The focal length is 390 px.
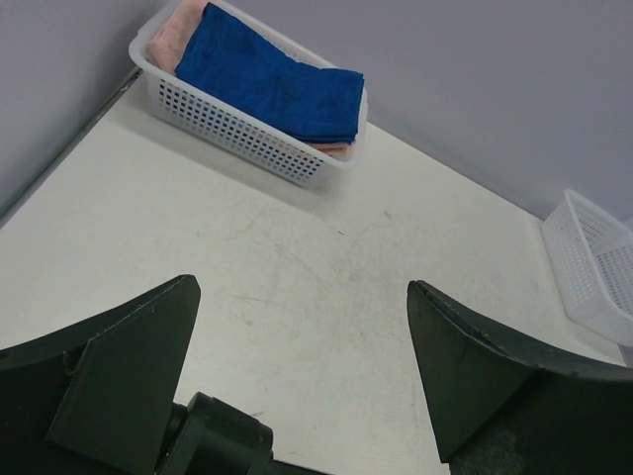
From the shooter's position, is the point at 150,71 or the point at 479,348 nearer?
the point at 479,348

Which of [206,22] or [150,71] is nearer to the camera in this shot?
[150,71]

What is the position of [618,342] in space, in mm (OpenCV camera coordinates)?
(668, 221, 844)

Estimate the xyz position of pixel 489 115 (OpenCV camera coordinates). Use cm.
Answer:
(39.1, -28.4, 86.5)

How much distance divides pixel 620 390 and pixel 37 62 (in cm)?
54.5

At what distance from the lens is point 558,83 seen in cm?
78.3

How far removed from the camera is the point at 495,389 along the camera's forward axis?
0.078 metres

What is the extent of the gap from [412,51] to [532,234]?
51.5cm

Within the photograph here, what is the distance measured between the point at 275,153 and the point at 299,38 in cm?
36.8

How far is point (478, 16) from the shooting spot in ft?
2.342

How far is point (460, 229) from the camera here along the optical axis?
0.805 meters

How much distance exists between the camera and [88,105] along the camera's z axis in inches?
21.37

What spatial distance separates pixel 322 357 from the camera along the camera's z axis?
1.641ft

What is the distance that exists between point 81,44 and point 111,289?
0.312 m

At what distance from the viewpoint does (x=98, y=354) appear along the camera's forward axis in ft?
0.269

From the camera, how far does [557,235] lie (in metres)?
0.903

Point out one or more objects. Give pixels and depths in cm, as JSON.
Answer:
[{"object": "salmon-pink towel", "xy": [178, 26], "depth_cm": 54.3}]
